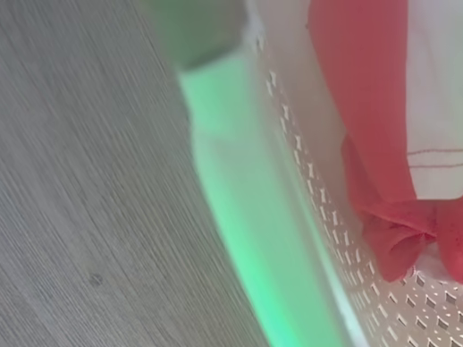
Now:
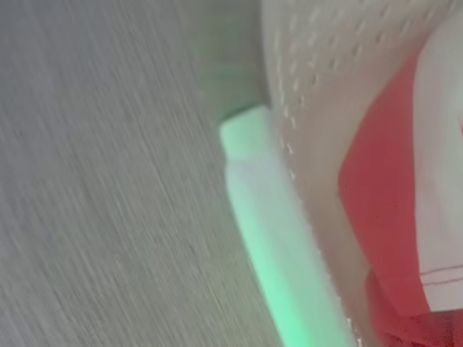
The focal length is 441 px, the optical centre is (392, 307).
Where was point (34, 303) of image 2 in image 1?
[69, 157]
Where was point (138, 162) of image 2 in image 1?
[136, 39]
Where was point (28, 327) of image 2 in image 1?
[66, 178]
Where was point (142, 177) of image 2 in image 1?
[140, 51]
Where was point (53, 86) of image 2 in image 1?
out of view
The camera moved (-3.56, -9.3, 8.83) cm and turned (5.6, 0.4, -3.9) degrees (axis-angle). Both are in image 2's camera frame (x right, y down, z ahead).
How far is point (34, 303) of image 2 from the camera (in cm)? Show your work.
Same point in image 1: (69, 157)
Lens distortion: too large to triangulate
Depth by eye ≈ 24.0 cm
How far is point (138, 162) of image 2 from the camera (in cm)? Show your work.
Same point in image 1: (136, 39)
Lens distortion: too large to triangulate
Depth by eye ≈ 23.1 cm
